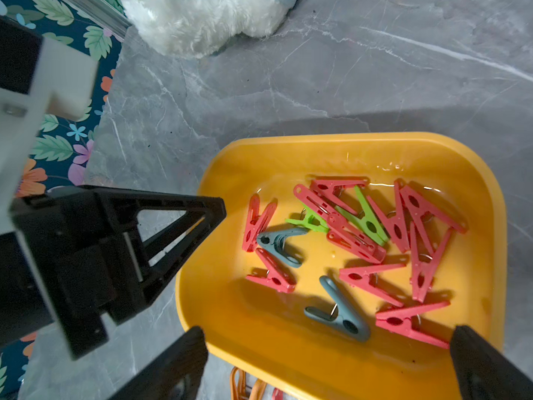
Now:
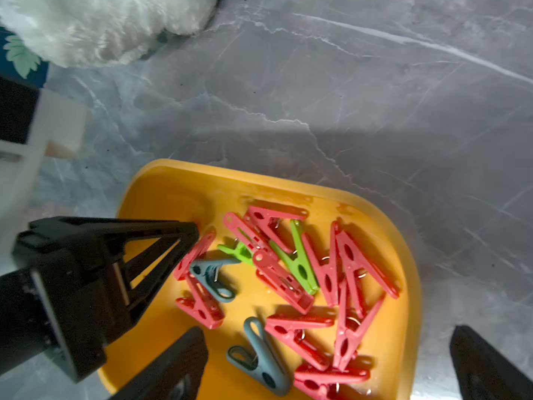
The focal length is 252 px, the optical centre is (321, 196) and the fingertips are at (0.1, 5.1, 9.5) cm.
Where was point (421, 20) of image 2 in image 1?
[481, 41]
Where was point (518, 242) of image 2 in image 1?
out of view
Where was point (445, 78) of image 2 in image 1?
[501, 92]
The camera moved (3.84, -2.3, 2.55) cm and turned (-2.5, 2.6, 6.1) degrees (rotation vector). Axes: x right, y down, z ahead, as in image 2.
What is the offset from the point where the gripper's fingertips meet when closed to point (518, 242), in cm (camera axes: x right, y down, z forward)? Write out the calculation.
Same point in image 1: out of view, so can't triangulate
Estimated depth: about 15.1 cm
Right of the camera: about 11.8 cm
Down from the camera: about 2.6 cm
Offset = (right, down, depth) - fingertips = (11.8, 2.6, 15.1) - (0.1, 5.1, 9.5) = (11.7, -2.5, 5.6) cm
Between the fingers? no
